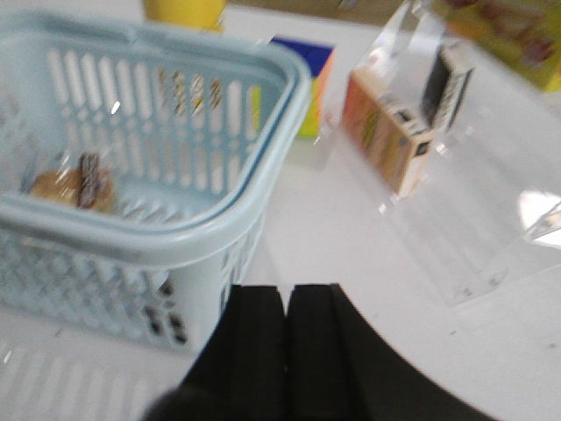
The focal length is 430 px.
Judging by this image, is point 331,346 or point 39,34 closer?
point 331,346

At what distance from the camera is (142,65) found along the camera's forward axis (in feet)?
1.324

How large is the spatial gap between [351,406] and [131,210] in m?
0.449

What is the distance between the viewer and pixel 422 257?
0.456 metres

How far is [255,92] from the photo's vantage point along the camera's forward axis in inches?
15.99

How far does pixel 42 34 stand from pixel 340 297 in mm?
428

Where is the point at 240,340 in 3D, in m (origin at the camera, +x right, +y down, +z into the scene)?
(-0.008, 0.029, 0.090)

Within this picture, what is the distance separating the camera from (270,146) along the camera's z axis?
282 millimetres

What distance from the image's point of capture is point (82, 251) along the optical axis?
0.234m

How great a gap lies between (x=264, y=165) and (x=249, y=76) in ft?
0.476

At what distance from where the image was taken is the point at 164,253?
0.226 metres

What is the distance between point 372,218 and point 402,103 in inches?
5.39

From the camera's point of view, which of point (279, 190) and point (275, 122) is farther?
point (279, 190)

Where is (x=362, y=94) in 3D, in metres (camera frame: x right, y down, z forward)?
(0.104, -0.130, 0.531)

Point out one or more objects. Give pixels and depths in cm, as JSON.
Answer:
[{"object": "basket", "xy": [175, 231], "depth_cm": 22.8}, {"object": "bread", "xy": [61, 187], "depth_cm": 43.7}]

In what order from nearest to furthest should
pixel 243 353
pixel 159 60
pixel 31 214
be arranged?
pixel 243 353 < pixel 31 214 < pixel 159 60

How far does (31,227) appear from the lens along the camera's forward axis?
0.236 m

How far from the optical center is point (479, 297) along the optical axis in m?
0.421
